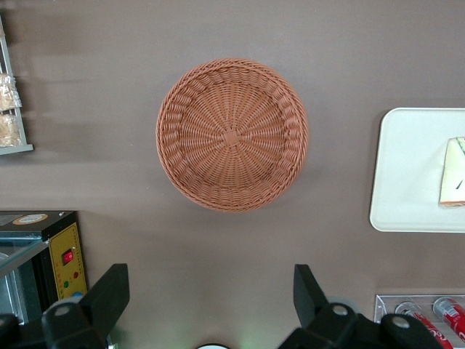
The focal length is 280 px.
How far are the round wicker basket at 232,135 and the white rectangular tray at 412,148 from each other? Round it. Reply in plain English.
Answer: About 15 inches apart.
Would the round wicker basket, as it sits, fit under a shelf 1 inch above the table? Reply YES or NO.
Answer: NO
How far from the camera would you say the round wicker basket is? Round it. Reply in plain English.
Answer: I'd say 23 inches.
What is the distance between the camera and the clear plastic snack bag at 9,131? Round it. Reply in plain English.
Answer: Close to 22 inches.
